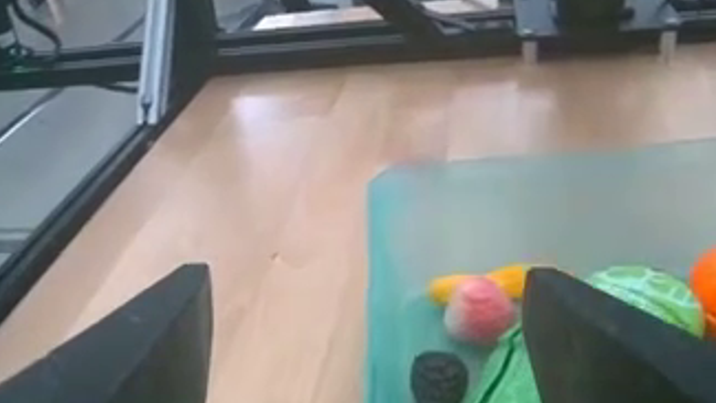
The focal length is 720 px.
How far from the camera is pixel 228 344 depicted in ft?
1.133

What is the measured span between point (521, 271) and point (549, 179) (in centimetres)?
4.5

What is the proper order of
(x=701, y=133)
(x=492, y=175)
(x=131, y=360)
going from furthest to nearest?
(x=701, y=133) > (x=492, y=175) > (x=131, y=360)

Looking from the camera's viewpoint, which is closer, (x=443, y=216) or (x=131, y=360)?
(x=131, y=360)

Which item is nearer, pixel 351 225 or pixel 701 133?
pixel 351 225

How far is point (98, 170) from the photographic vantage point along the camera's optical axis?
1.692ft

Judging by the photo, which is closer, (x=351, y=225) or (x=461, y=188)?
(x=461, y=188)

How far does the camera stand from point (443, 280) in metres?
0.343

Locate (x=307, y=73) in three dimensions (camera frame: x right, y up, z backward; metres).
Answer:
(-0.048, 0.118, -0.655)

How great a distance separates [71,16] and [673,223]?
4043 millimetres

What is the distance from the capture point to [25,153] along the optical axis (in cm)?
272.9

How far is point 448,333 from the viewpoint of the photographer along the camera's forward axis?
0.330 meters

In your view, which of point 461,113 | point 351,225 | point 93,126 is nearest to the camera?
point 351,225

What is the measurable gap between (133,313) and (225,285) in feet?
1.012

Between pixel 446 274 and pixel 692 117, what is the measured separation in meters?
0.241

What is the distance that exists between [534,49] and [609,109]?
0.110m

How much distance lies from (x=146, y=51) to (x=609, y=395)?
1.920ft

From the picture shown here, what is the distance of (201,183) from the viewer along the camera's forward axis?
49.3 centimetres

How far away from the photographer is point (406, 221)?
338mm

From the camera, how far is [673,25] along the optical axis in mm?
574

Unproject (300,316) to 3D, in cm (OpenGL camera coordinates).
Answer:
(-2.9, -5.7, -35.8)

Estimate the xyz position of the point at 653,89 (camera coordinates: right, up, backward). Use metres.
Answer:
(0.214, 0.082, -0.532)

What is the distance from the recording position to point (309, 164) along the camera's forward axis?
19.60 inches
